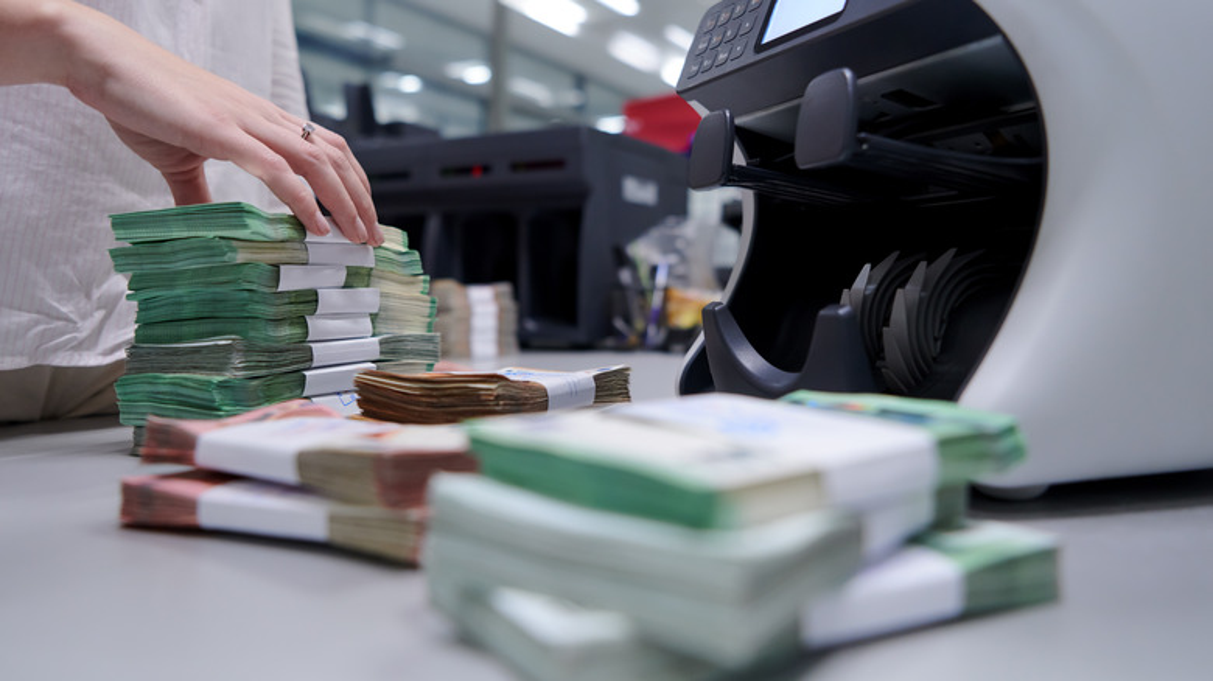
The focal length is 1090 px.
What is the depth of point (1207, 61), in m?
0.474
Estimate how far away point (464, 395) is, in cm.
54.3
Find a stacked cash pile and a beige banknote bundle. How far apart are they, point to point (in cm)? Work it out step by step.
Stacked cash pile: pixel (296, 478), depth ≈ 41.9 cm
Beige banknote bundle: pixel (485, 394), depth ≈ 54.9 cm
Gap across the image ≈ 6.4 cm
Depth gap = 54.9 - 41.9 = 13.0 cm
Straight-line distance = √(gap across the image² + depth gap²) = √(6.4² + 13.0²) = 14.5 cm
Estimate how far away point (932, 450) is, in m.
0.338
